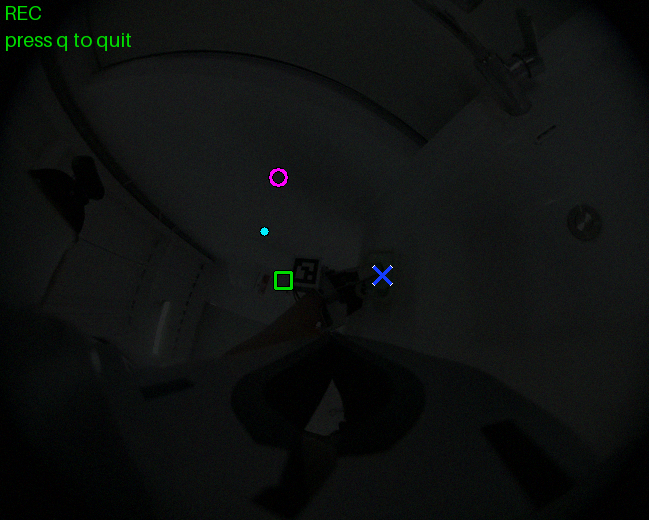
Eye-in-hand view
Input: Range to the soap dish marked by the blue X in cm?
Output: 33.0
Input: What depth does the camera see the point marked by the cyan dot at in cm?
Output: 103.2
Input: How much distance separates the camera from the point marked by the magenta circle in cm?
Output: 52.2
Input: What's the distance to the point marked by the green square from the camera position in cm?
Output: 135.3
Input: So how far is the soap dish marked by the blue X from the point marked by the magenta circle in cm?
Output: 48.0
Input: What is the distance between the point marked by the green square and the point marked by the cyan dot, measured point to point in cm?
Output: 49.4
